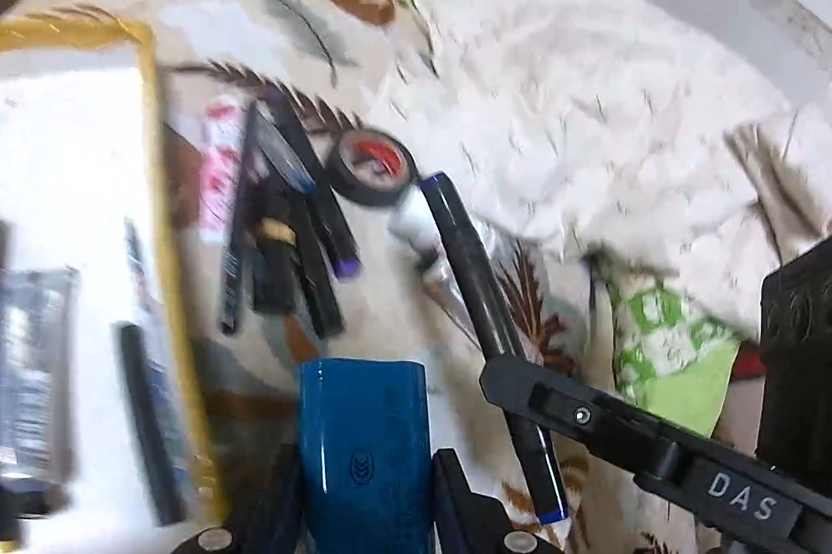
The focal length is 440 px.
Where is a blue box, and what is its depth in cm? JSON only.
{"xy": [366, 453], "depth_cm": 11.9}
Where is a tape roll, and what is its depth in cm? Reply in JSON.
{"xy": [370, 168], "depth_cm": 27.8}
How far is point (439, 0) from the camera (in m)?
0.41
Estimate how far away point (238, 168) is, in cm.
21.2
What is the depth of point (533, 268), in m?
0.32
